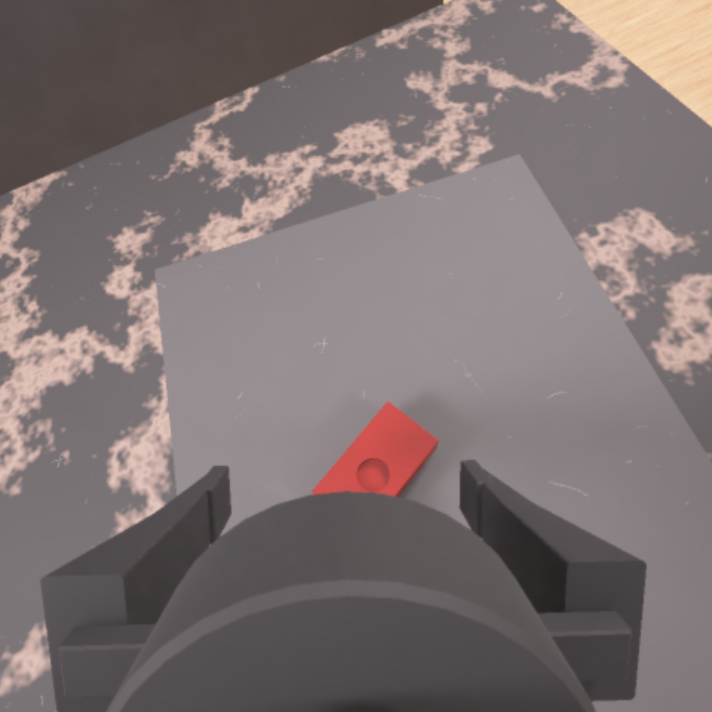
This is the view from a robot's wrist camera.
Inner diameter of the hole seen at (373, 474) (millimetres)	17
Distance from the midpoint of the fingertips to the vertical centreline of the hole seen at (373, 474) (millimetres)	12
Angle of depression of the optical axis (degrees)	67
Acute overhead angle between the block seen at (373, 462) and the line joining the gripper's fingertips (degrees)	48
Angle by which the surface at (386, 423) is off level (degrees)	0
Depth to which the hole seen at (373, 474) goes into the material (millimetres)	4
